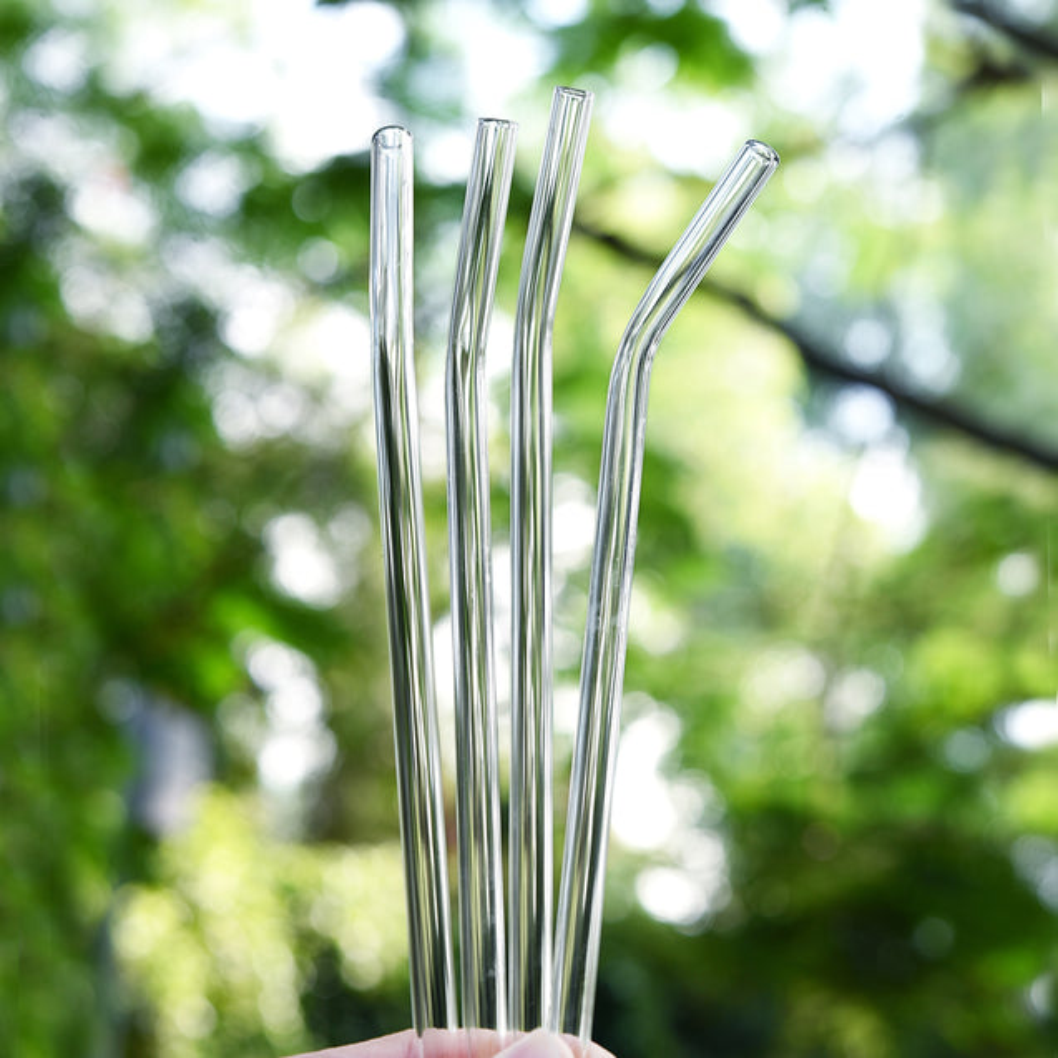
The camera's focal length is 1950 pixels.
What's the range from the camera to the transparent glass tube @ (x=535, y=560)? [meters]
0.374 meters.

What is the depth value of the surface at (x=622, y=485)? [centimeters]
37.8 centimeters.

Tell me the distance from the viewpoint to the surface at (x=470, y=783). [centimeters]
37.5 centimeters.

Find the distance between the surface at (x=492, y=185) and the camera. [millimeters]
358 millimeters.

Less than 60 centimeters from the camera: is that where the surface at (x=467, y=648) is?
Yes.

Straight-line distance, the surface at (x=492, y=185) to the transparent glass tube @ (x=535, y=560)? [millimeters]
72 millimeters.

